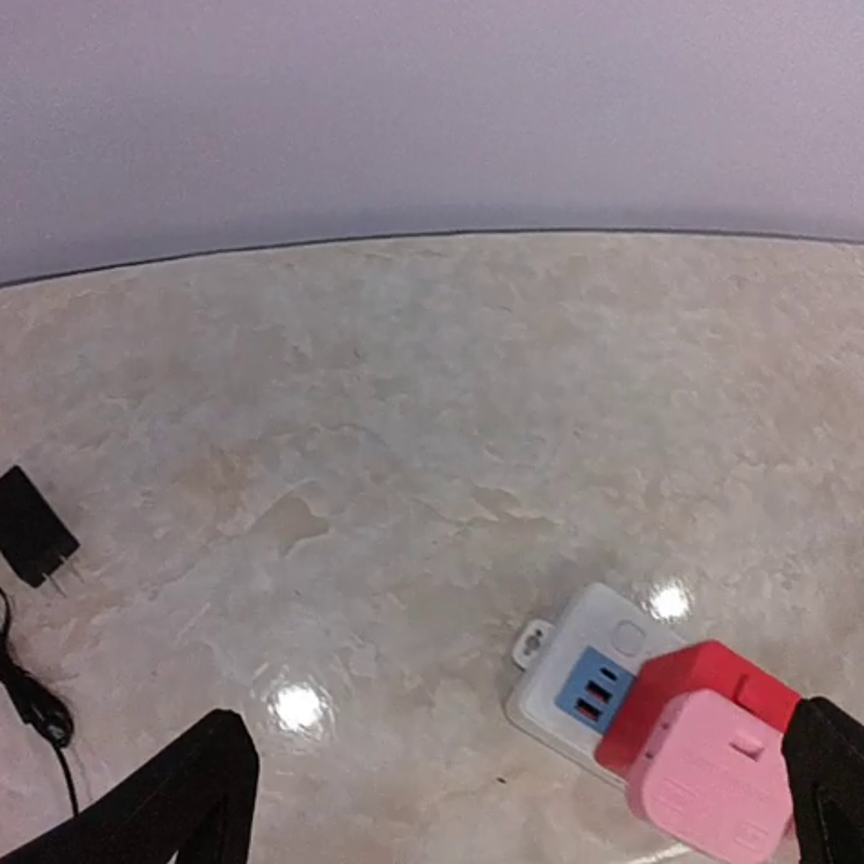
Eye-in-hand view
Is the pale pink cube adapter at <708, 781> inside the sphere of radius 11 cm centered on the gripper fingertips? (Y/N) N
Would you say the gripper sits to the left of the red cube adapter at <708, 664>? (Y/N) Y
